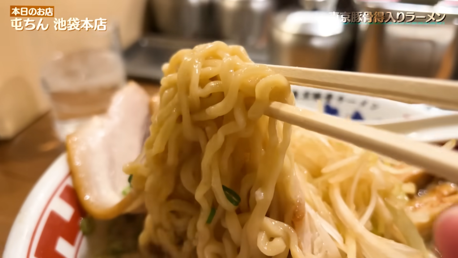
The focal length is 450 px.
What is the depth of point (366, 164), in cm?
26.0
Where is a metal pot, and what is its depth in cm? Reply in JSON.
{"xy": [309, 40], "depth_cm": 42.2}
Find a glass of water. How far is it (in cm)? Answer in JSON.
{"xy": [83, 79], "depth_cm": 42.1}
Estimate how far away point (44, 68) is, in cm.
40.3
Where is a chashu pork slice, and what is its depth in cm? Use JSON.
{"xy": [109, 153], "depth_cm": 30.0}
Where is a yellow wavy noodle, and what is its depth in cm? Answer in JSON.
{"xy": [215, 157], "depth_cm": 22.3}
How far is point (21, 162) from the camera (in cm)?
34.9
